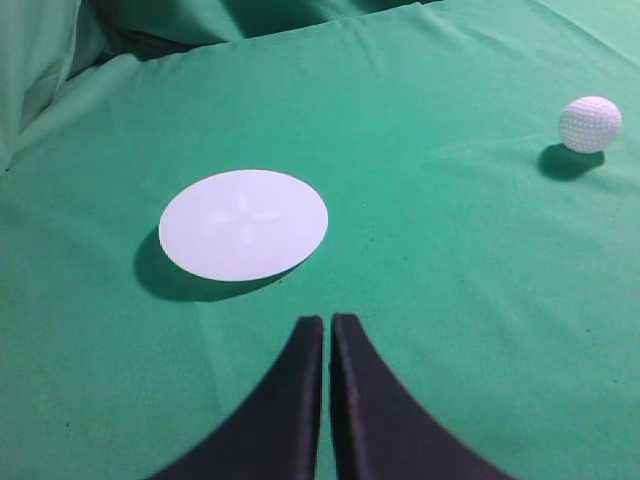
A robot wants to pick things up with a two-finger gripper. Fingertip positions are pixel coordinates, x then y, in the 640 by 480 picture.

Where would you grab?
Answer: [[540, 147], [632, 137]]

